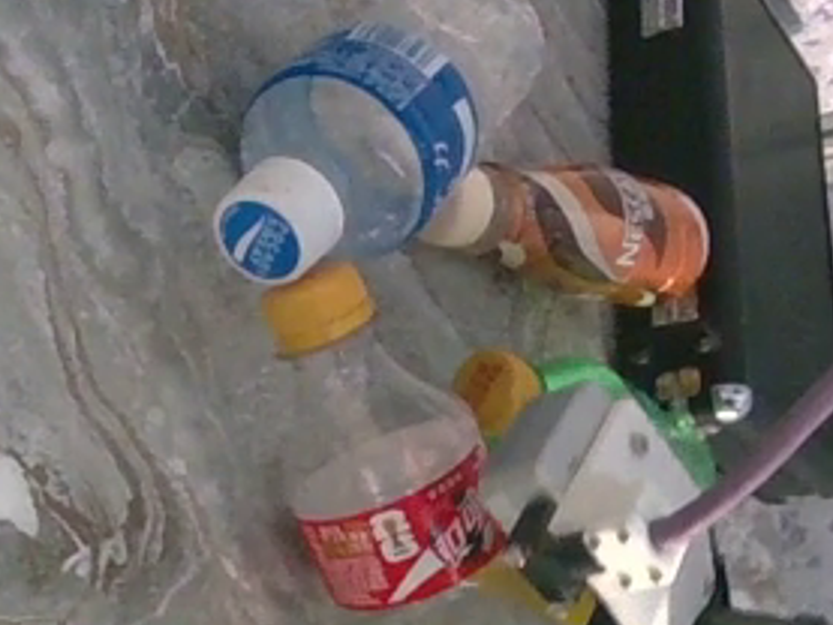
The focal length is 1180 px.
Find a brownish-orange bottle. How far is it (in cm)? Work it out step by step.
Pixel: (608, 232)
Edge pixels: (553, 282), (590, 165)
Size in pixels = √((590 − 553)² + (282 − 165)²) = 123 px
Actual size ≈ 5.1 cm
Distance from the camera = focal length × actual size / size in pixels = 1180 × 5.1 / 123 = 48.9 cm
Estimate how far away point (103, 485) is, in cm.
30.2
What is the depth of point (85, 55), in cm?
32.2
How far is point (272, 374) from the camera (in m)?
0.37
